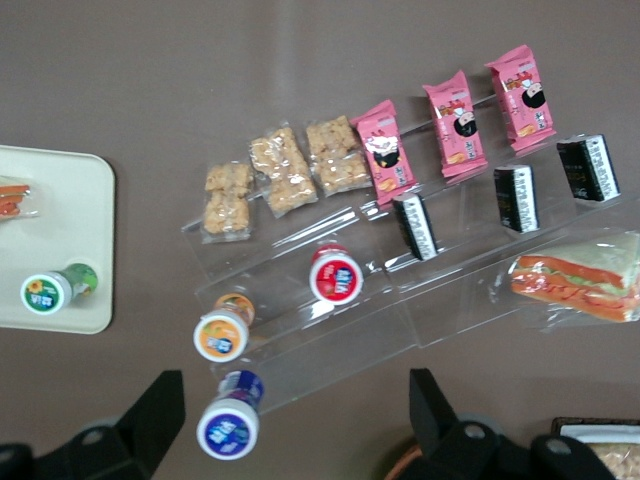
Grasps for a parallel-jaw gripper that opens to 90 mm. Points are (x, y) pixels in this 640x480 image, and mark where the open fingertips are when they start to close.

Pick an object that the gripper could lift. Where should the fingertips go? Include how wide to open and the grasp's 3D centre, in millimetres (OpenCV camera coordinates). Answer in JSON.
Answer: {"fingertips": [[197, 311], [256, 345]], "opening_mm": 78, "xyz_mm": [-112, 101, 441]}

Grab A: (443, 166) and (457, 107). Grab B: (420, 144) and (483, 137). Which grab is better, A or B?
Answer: B

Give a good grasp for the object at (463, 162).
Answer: [[423, 153], [475, 109]]

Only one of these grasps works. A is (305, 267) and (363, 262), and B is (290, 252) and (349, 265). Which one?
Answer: A

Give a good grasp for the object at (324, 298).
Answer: [[302, 280], [367, 266]]

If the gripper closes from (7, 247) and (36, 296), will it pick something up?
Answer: No

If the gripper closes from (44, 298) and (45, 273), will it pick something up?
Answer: No

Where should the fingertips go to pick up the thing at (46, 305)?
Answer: [[45, 263], [71, 312]]

